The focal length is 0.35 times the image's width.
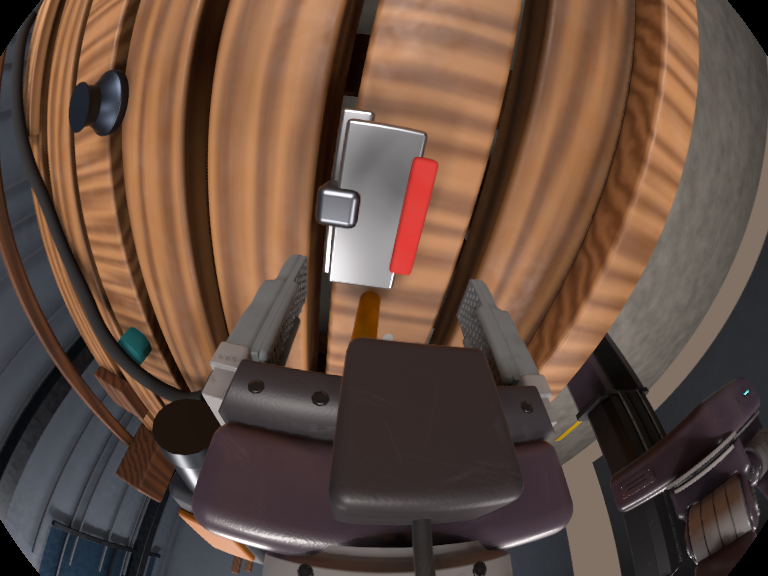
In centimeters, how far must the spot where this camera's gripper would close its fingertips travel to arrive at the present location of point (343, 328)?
21.6

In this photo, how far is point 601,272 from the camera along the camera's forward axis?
0.757 ft

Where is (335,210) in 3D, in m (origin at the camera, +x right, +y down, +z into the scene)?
(-0.037, -0.059, 0.198)

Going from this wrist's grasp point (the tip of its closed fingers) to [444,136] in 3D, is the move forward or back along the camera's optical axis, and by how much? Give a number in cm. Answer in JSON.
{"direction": "forward", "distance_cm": 6.8}

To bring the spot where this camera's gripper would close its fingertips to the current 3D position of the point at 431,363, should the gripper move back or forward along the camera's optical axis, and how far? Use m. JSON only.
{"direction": "back", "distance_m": 0.106}

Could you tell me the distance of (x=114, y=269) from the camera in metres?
0.328

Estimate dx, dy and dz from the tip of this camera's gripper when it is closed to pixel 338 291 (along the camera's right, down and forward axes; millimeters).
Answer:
(-58, 5, 169)

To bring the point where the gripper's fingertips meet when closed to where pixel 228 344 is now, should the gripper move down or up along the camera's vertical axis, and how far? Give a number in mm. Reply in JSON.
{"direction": "down", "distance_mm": 20}

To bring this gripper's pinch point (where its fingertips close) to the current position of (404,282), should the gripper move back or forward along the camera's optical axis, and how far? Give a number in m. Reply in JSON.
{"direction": "forward", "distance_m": 0.158}

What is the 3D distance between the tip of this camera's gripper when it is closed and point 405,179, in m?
0.087

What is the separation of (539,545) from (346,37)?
477.6 cm

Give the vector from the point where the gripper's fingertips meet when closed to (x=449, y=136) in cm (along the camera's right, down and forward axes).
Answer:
(6.1, -14.5, 6.8)

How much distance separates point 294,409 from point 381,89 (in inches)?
10.24

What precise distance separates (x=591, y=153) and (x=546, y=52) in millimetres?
122

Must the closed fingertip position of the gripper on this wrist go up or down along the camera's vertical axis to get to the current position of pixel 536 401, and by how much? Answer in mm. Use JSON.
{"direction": "down", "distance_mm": 37}

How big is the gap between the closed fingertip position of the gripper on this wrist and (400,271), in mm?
73

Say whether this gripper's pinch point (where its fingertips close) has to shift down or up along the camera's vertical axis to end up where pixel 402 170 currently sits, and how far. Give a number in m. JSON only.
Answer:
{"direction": "up", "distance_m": 0.086}

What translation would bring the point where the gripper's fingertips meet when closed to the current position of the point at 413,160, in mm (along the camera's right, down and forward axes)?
(20, -92, 22)

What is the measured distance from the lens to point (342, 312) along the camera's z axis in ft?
1.131

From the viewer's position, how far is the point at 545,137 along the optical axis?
21.4cm
